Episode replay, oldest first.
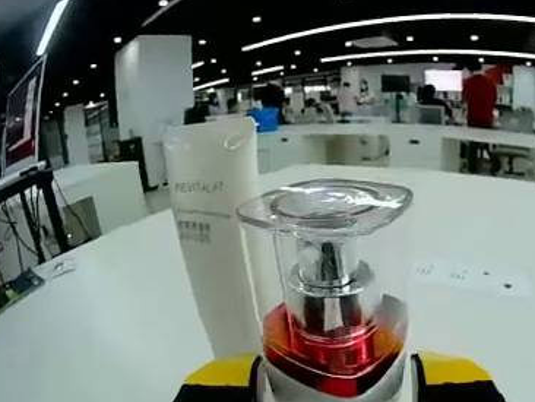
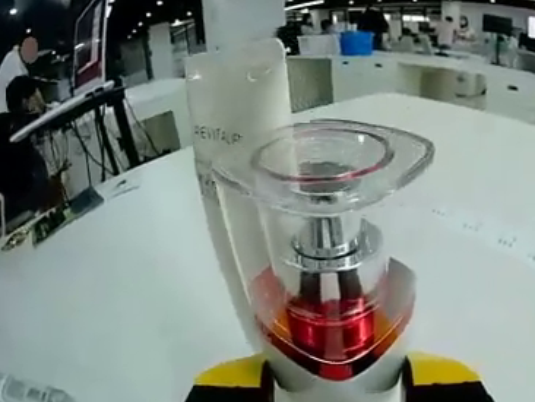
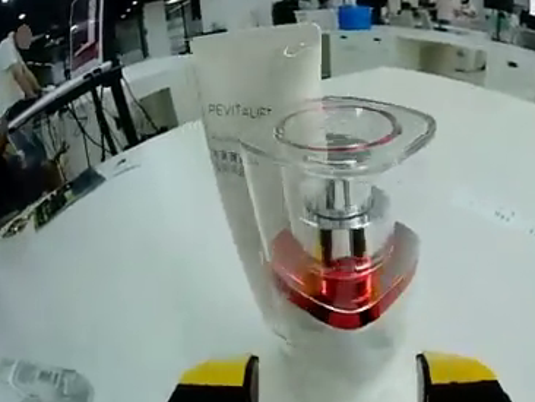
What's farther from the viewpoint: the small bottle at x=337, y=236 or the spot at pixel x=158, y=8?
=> spot at pixel x=158, y=8
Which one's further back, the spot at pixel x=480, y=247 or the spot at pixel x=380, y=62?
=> spot at pixel x=380, y=62
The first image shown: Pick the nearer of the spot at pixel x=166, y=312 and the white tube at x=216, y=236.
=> white tube at x=216, y=236
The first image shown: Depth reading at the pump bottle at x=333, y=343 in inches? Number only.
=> 3
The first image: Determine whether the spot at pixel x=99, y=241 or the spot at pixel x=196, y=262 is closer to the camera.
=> spot at pixel x=196, y=262
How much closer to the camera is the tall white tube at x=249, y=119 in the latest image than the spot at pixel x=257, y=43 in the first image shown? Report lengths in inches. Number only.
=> 209
